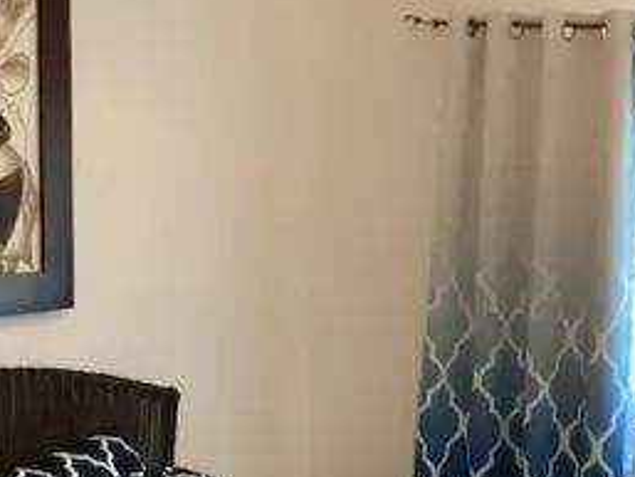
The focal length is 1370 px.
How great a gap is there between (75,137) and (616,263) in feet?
4.37

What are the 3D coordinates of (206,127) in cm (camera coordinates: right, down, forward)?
(-28, -28, 362)

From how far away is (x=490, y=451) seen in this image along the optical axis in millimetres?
3620

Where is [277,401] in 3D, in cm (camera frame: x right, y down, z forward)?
(-11, 47, 396)

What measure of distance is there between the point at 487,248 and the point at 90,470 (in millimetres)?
1207

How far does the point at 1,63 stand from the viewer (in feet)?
9.98

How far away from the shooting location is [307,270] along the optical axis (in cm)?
401

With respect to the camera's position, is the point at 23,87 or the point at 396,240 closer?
the point at 23,87

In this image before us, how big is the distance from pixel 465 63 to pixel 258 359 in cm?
100

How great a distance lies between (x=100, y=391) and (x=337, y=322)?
95cm

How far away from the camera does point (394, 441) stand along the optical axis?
3932 mm

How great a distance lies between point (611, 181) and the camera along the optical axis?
3372 mm

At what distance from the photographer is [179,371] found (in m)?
3.60

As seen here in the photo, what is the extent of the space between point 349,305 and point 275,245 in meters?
0.28

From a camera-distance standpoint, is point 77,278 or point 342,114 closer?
point 77,278

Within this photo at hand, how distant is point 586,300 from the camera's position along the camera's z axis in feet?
11.4

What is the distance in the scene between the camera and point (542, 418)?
138 inches

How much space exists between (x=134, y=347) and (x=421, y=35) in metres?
1.15

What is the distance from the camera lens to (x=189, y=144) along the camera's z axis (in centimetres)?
357

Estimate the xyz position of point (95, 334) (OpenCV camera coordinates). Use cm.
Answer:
(-53, 23, 335)
